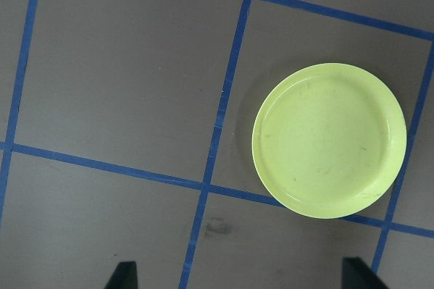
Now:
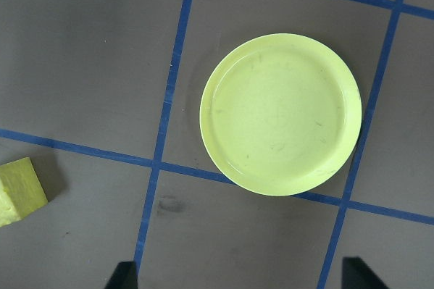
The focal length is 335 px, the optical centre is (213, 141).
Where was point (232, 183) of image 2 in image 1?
[280, 205]
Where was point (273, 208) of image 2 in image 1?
[318, 230]
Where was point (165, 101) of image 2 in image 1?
[216, 126]
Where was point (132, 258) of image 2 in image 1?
[178, 280]
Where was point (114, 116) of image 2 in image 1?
[165, 140]
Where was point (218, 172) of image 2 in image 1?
[266, 194]
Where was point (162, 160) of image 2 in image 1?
[211, 183]
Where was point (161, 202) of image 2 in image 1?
[209, 224]
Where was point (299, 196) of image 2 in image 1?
[343, 218]
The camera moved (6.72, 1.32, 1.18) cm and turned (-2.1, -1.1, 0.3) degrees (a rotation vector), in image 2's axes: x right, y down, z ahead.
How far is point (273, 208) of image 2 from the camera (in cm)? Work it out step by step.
In image 1: (318, 230)
Lens distortion: small
Corrected for the turn = (318, 230) rotated by (2.1, 1.1, -0.3) degrees = (325, 217)
Disparity in x = 325 − 273 = 52 px
Pixels from centre = 325 − 213 = 112 px
Depth = (focal length × move right − pixels from centre × move ahead) ÷ disparity = (335 × 6.72 − 112 × 1.18) ÷ 52 = (2251.2 − 132.16) ÷ 52 = 2119.04 ÷ 52 = 40.8 cm
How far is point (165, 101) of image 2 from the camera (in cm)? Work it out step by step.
In image 1: (216, 126)
Lens distortion: small
Corrected for the turn = (216, 126) rotated by (2.1, 1.1, -0.3) degrees = (222, 114)
Disparity in x = 222 − 165 = 57 px
Pixels from centre = 222 − 213 = 9 px
Depth = (focal length × move right − pixels from centre × move ahead) ÷ disparity = (335 × 6.72 − 9 × 1.18) ÷ 57 = (2251.2 − 10.62) ÷ 57 = 2240.58 ÷ 57 = 39.3 cm
